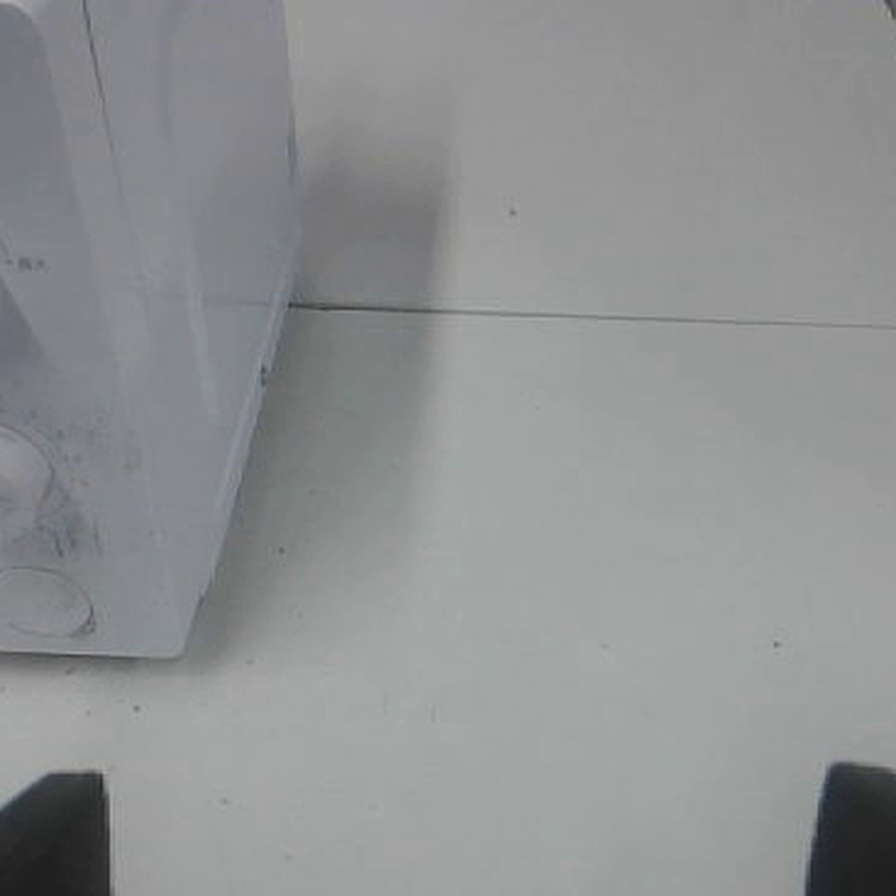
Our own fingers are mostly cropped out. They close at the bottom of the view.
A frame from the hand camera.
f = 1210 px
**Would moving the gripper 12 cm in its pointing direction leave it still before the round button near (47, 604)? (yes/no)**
Yes

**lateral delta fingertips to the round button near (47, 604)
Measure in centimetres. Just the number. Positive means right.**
-14

